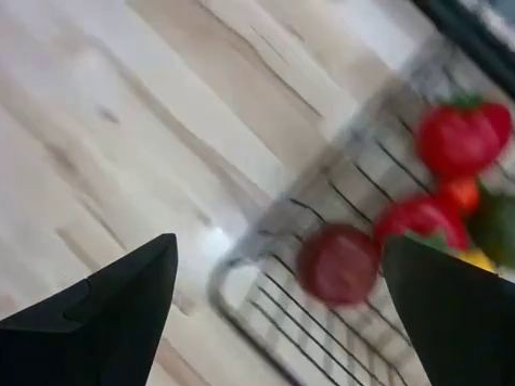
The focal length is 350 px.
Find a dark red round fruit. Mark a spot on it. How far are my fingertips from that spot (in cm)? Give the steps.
Where the fingertips would meet: pixel (288, 252), depth ≈ 10.9 cm
Dark red round fruit: pixel (337, 258), depth ≈ 26.5 cm
Forward = object depth - fingertip depth = 26.5 - 10.9 = 15.6 cm
Right of the fingertips ≈ 5.2 cm
Down from the fingertips ≈ 3.1 cm
Distance = √(forward² + right² + down²) = √(15.6² + 5.2² + 3.1²) = 16.7 cm
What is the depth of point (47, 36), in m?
0.361
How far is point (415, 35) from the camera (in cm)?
31.6
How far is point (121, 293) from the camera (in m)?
0.070
